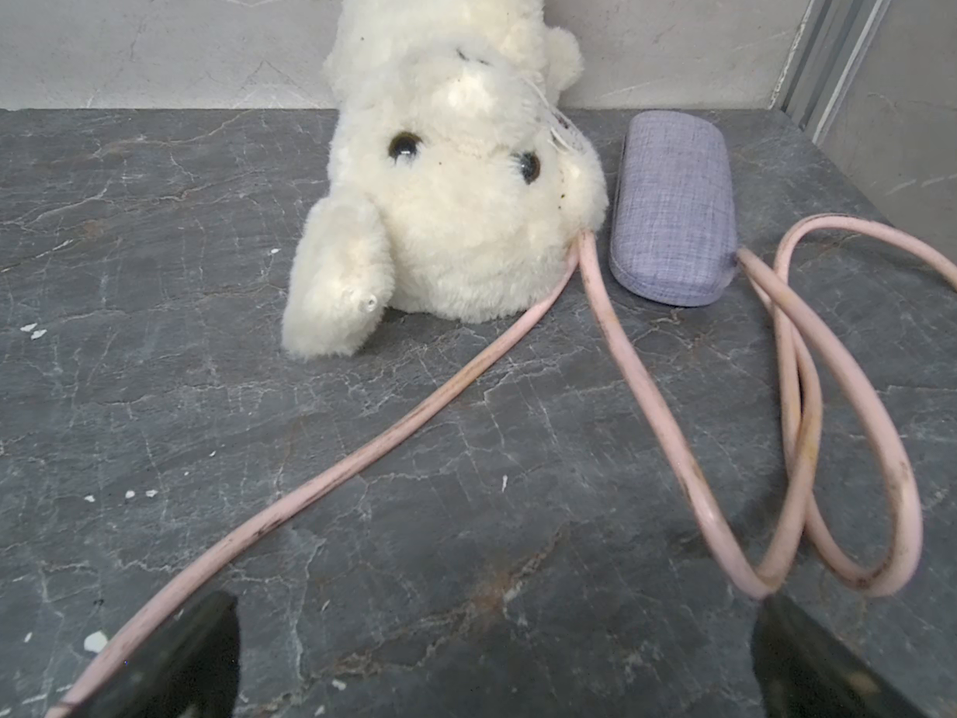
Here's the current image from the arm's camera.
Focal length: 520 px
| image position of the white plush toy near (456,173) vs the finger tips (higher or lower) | higher |
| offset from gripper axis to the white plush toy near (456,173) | left 2.0 centimeters; up 4.6 centimeters |
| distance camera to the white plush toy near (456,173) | 19.5 centimeters |
